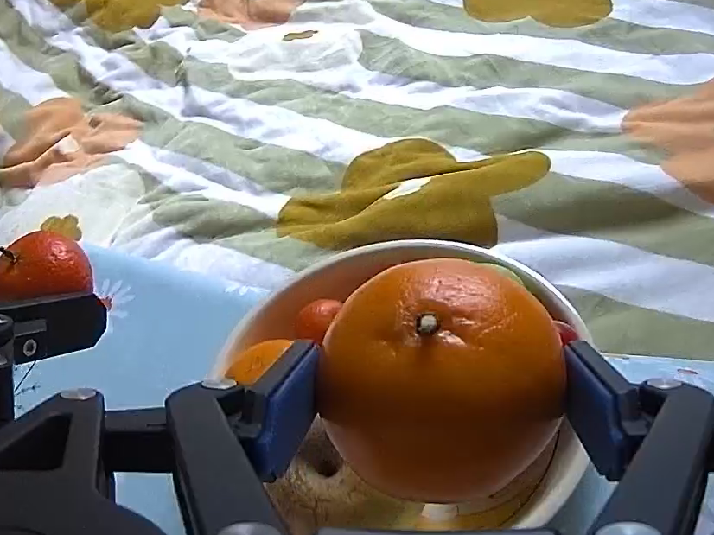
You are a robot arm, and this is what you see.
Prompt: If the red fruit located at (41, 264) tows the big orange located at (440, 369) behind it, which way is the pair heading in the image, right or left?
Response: left

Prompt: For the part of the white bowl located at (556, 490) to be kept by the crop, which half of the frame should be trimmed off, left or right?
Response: left

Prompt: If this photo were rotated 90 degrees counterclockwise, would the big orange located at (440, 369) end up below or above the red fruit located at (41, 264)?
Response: above

